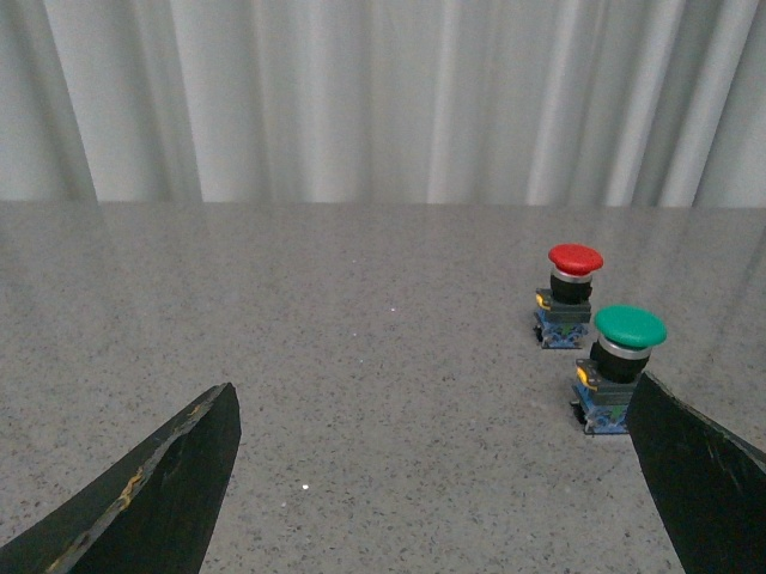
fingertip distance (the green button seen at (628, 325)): 212 millimetres.
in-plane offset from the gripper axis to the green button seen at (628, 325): 131 millimetres to the right, 81 millimetres down.
